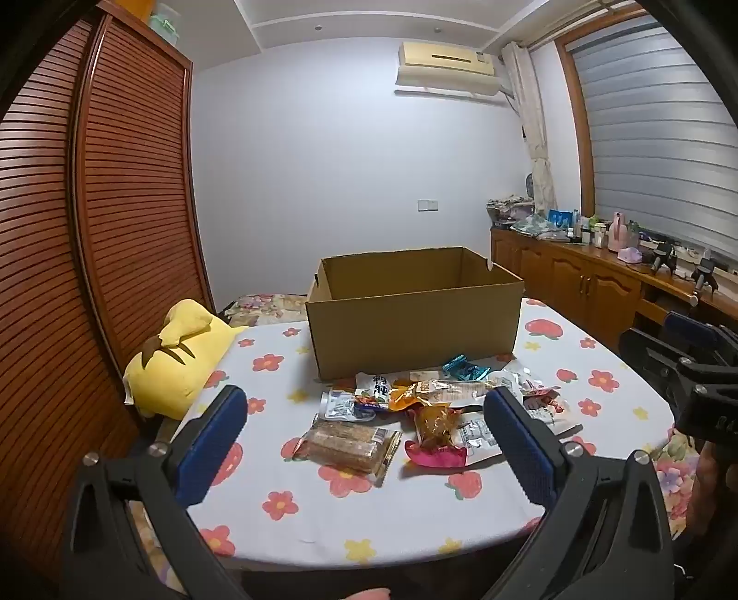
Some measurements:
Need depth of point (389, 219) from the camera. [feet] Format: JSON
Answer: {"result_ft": 7.2}
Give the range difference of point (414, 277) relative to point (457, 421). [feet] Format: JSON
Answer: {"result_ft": 1.0}
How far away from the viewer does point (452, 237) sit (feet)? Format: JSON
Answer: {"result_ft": 7.5}
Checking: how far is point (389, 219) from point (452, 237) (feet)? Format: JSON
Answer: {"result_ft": 1.9}
